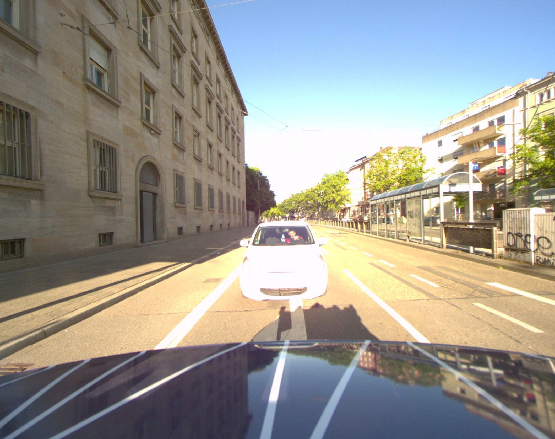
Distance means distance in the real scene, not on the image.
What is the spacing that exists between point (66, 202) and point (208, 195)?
14127 millimetres

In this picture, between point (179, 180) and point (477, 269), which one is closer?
point (477, 269)

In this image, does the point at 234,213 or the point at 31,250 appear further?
the point at 234,213

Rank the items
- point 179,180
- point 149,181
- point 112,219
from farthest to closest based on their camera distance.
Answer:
point 179,180
point 149,181
point 112,219

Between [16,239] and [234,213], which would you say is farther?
[234,213]

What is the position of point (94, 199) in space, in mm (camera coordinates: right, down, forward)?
(-6922, -774, 9395)

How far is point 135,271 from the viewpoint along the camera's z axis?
24.9 feet

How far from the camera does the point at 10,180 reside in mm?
6651

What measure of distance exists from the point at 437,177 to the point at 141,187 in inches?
1711

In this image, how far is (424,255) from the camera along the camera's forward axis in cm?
910

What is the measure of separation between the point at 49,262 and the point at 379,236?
16.8 m

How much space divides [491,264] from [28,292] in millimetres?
11750

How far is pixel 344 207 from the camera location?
2902 inches

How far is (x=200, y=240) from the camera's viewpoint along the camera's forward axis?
17.3 metres

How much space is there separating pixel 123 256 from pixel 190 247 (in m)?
3.68

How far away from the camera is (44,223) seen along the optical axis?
7588 millimetres

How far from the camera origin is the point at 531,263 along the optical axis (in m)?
5.79

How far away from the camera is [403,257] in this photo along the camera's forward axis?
8.94m

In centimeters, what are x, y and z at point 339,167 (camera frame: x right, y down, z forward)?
(1792, -1470, 6737)

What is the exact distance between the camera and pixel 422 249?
1003 cm

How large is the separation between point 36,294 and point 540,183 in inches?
1478

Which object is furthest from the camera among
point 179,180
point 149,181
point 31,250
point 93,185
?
point 179,180

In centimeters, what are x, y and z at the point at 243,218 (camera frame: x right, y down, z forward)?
(-561, -10, 4070)
